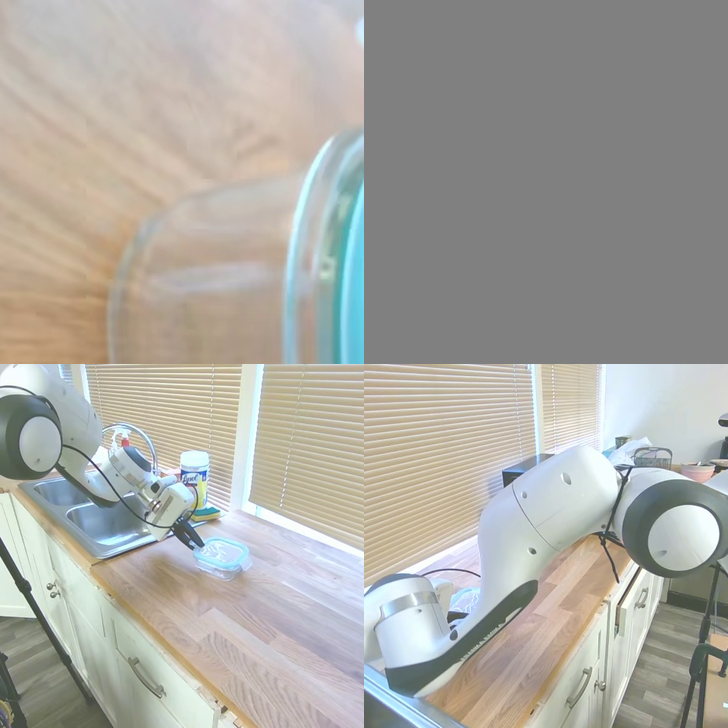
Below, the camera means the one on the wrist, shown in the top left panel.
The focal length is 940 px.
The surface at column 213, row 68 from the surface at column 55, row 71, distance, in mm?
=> around 63 mm
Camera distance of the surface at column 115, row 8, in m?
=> around 0.195 m
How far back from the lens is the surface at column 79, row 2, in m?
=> around 0.184 m
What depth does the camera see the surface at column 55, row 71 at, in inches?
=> around 6.9 in
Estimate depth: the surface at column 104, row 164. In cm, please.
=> around 18.8 cm
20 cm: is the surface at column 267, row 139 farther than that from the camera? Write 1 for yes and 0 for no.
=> 1
